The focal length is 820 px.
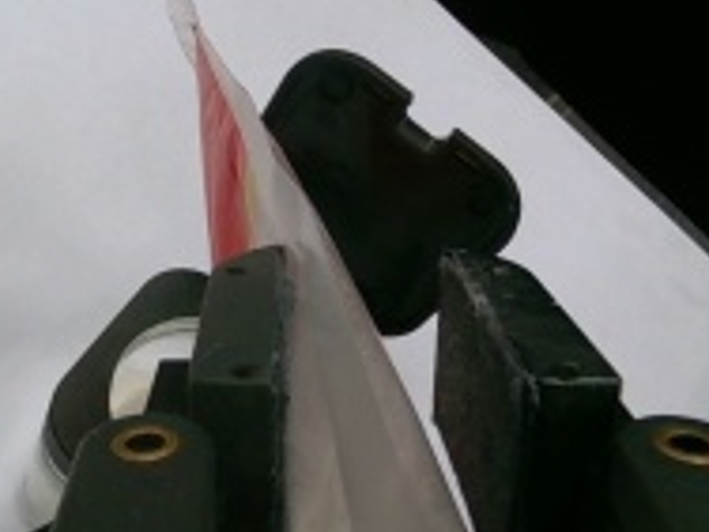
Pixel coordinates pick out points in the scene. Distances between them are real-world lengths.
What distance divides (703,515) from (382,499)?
0.096ft

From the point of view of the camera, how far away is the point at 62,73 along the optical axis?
1.197 feet

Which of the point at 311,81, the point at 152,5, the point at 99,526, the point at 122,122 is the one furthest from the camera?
the point at 152,5

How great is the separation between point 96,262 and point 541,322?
26.6 centimetres

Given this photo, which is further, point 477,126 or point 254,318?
point 477,126

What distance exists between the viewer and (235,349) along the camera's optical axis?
8.4 centimetres

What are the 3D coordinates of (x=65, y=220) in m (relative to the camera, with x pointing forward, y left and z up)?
(0.329, 0.119, 0.019)

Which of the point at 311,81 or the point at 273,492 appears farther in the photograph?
the point at 311,81

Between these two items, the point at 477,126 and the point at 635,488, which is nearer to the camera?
the point at 635,488

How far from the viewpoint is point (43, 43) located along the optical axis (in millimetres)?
368

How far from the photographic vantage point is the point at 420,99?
0.460 meters

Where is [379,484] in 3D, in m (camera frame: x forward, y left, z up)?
(0.083, -0.002, -0.022)

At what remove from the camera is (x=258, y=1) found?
0.444 metres

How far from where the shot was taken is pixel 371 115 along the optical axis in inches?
8.34

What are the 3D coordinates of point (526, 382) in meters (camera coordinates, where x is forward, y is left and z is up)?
(0.080, -0.016, -0.011)

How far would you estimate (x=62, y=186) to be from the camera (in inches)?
13.23

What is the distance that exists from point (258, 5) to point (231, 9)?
17mm

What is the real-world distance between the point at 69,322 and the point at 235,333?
242 millimetres

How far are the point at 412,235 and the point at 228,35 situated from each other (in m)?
0.241

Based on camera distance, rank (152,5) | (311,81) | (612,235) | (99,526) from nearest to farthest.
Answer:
(99,526) < (311,81) < (152,5) < (612,235)

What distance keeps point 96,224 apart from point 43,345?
2.35 inches

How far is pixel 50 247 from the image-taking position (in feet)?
1.052

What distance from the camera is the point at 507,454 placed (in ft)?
0.274
